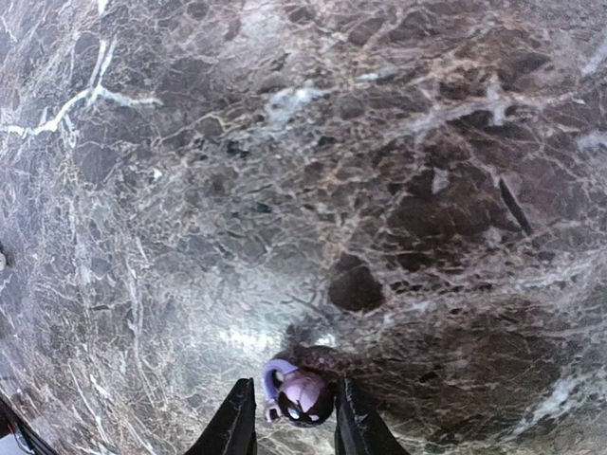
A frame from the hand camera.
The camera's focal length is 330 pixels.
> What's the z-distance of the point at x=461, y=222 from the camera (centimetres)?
Around 7.6 cm.
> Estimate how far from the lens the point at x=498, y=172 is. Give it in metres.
About 0.070 m from the camera.
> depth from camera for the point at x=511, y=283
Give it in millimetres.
72 mm, roughly.
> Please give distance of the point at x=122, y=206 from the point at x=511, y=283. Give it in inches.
About 5.5 in, straight-line.
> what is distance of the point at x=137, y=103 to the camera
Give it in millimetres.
Somewhere near 110 mm.
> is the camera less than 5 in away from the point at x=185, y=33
yep
